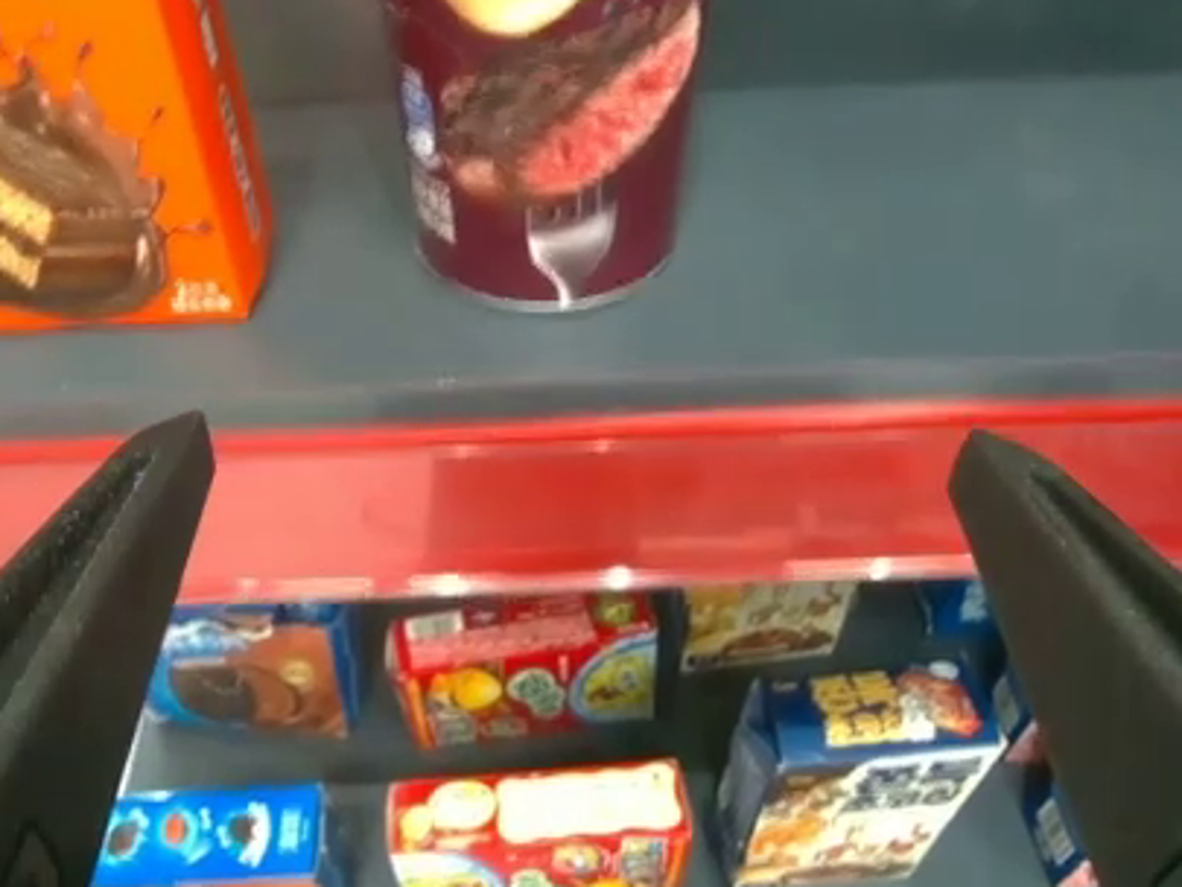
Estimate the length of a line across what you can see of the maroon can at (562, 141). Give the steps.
Actual span: about 6.0 cm
Opposite edges: (407, 141), (684, 141)
Span in pixels = 684 - 407 = 277 px
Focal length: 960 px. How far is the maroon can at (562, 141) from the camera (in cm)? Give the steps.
Distance from the camera = focal length * actual span / span in pixels = 960 * 6.0 / 277 = 20.8 cm
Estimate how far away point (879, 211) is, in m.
0.244
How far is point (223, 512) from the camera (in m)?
0.209
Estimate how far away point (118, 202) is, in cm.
20.6
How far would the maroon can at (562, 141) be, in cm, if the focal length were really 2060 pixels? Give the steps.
Distance from the camera = focal length * actual span / span in pixels = 2060 * 6.0 / 277 = 44.6 cm
